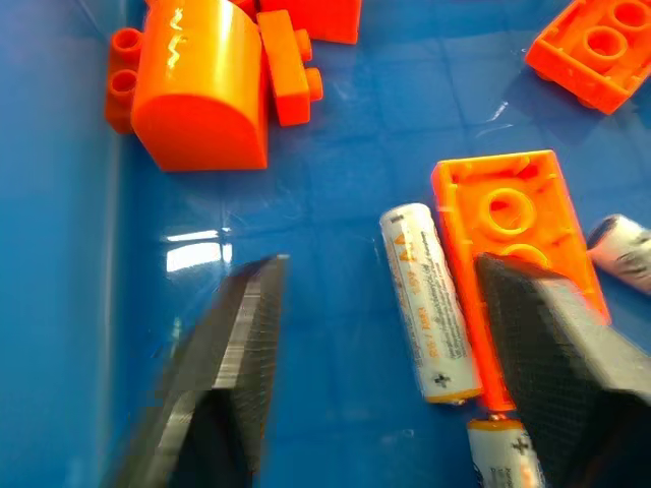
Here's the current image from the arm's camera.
(1) Is the spot at pixel (364,282) nearer the camera than the spot at pixel (497,89), or is it the reverse?
Solution: spot at pixel (364,282)
(2) Is the spot at pixel (379,63) nearer the camera than the spot at pixel (244,258), or is it the reverse?
Solution: spot at pixel (244,258)
(3) Are the camera and the spot at pixel (356,247) separated by more than 7 in? Write 1 for yes and 0 for no.
Solution: 0
